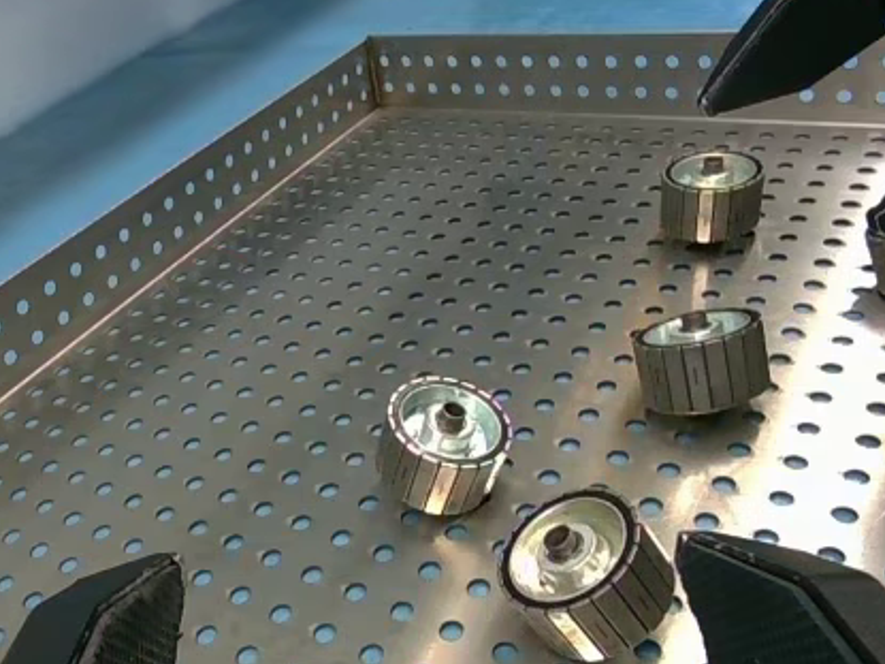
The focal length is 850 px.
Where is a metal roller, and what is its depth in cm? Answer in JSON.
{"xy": [446, 434], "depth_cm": 27.4}
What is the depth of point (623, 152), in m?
0.441
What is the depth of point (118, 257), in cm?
42.6
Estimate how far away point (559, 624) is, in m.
0.220
